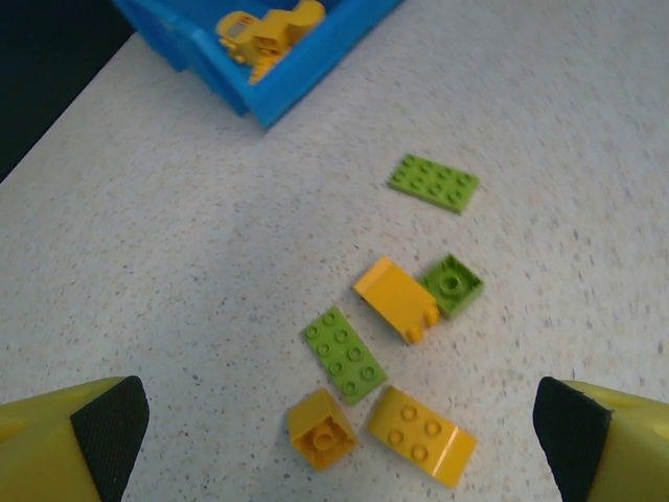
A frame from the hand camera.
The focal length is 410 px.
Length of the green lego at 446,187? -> 6.2 cm
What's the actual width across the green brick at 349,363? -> 3.1 cm
